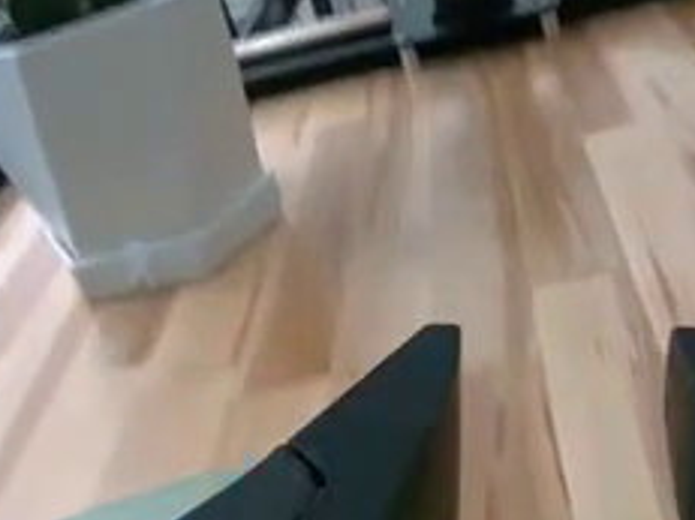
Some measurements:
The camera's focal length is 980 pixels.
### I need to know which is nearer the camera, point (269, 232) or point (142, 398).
point (142, 398)

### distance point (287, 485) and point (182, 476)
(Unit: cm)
33 cm

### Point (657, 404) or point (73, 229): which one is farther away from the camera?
point (73, 229)

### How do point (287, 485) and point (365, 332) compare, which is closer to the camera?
point (287, 485)

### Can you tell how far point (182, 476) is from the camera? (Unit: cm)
39 cm

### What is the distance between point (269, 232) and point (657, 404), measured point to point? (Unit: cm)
27 cm

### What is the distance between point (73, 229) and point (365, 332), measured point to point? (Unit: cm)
17 cm

